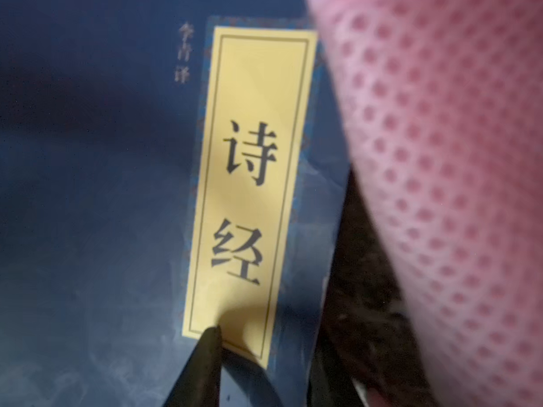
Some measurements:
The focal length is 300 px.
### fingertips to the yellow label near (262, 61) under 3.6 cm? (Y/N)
N

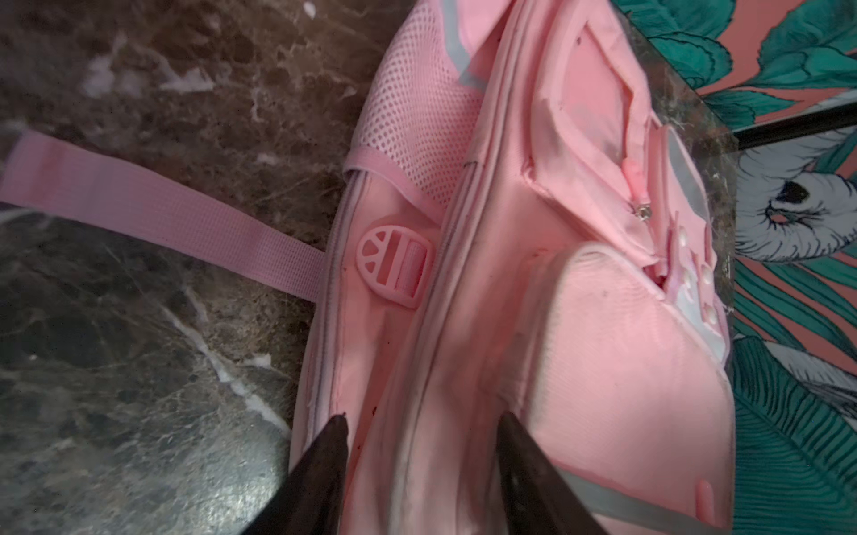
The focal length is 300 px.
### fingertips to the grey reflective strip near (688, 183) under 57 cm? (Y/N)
Y

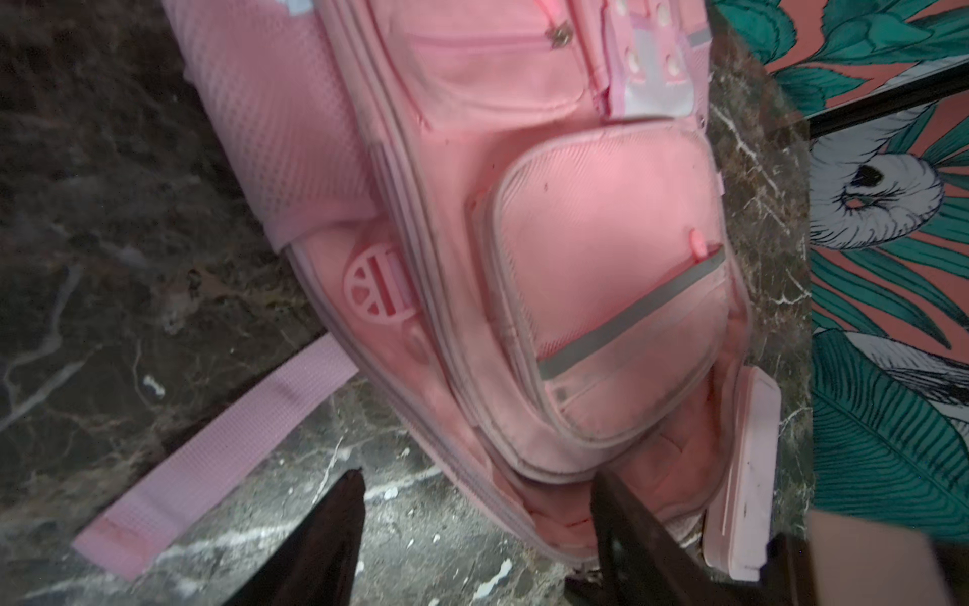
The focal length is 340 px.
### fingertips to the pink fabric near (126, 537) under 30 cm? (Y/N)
Y

